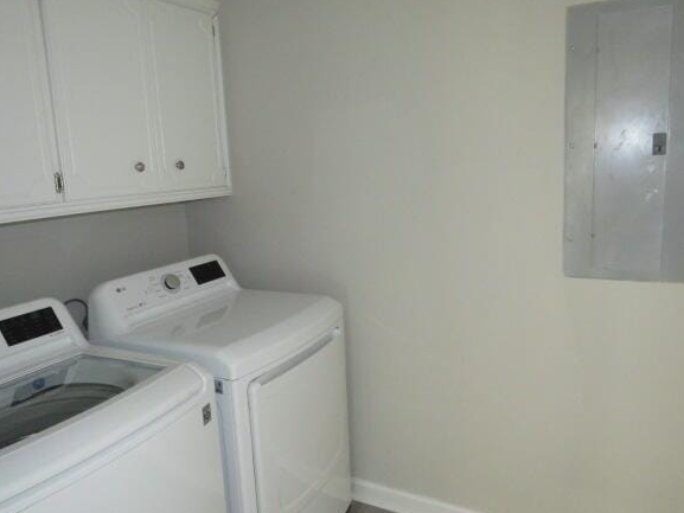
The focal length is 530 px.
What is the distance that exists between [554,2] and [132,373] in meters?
1.72

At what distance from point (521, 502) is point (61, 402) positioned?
5.40 feet

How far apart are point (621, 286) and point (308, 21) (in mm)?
1517

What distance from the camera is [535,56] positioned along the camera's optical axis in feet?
5.70

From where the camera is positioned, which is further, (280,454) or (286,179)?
(286,179)

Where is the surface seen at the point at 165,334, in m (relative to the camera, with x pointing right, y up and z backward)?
(-0.58, -0.26, -1.77)

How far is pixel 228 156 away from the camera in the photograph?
2365 millimetres

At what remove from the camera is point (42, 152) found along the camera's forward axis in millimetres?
1582

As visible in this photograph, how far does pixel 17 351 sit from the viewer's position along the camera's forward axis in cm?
158

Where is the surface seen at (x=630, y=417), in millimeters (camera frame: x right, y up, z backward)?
(978, -547, -1789)

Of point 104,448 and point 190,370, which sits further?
point 190,370

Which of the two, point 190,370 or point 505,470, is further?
point 505,470

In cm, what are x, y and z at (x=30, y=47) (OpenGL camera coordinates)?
(-89, 59, -153)

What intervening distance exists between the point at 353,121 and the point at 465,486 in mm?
1517

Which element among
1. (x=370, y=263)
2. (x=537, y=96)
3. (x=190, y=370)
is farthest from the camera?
(x=370, y=263)

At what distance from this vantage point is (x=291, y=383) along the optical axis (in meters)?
1.75

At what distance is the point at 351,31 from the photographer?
6.65 ft

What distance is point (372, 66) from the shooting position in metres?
2.01

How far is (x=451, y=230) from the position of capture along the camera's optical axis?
1.97 meters

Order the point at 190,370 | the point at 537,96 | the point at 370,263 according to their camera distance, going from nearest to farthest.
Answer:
the point at 190,370
the point at 537,96
the point at 370,263

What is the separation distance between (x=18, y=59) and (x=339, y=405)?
1.55 meters

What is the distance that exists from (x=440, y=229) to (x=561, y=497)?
1080 mm

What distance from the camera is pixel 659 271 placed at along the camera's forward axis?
167 cm
